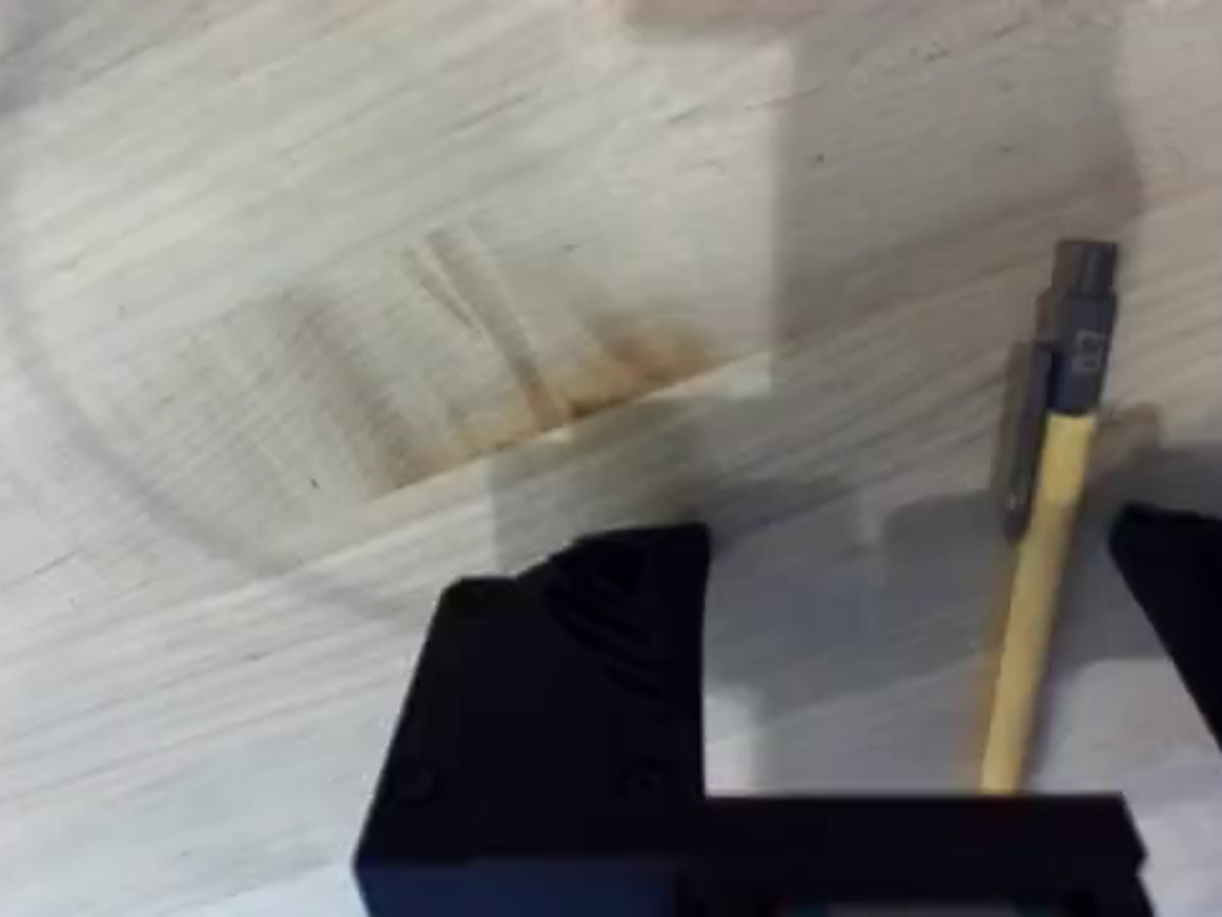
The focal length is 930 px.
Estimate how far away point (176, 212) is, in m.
0.17
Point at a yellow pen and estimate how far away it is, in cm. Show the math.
Pixel: (1052, 408)
Edge pixels: (1000, 508), (1073, 522)
Size in pixels = √((1073 - 1000)² + (522 - 508)²) = 74 px
Real size ≈ 1.5 cm
Distance from the camera = focal length · real size / size in pixels = 930 · 1.5 / 74 = 18.9 cm
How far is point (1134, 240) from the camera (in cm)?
18.0
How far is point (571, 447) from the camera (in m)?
0.20
